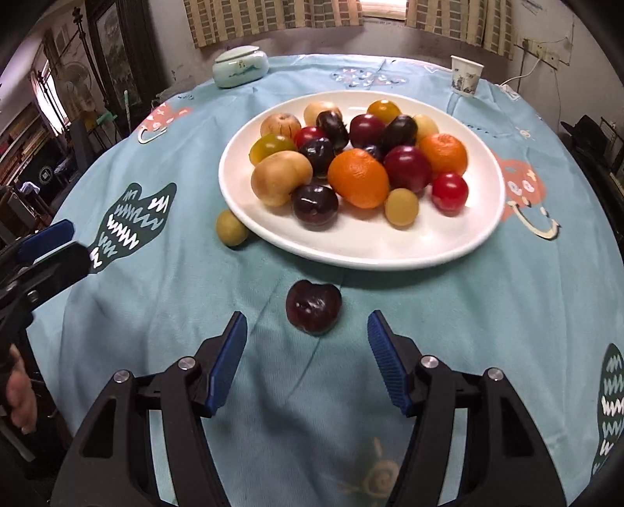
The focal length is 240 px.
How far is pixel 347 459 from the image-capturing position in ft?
0.30

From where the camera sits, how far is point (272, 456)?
0.315 ft

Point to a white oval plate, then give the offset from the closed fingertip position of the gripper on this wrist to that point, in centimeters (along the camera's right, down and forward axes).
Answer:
(460, 242), offset (9.3, -4.4, -0.2)

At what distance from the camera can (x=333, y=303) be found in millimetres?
129

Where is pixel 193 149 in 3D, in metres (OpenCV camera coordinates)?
(-0.159, -0.145, 0.278)

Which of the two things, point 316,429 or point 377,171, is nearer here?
point 316,429

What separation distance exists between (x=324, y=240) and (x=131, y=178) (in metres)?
0.31

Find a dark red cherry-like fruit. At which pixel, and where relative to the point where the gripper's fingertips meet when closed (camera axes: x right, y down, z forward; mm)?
(313, 307), offset (1, -8, -3)

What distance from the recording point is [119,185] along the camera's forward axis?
0.870 ft

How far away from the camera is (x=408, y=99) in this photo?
0.23 m

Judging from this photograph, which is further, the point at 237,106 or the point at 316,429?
the point at 237,106

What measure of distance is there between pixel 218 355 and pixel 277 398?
0.186 ft

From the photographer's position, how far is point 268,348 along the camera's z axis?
0.13m

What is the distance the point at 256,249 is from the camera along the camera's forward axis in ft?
0.57

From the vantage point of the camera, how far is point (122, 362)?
0.13 meters

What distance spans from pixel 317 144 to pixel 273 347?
0.16m

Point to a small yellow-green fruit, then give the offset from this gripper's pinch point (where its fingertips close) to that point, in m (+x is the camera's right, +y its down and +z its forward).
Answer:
(231, 227), offset (-0.055, -0.056, 0.032)

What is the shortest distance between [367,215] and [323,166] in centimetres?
5.2

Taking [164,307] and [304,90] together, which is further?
[304,90]

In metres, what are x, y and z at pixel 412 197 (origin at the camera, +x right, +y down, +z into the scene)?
(0.072, -0.040, 0.152)
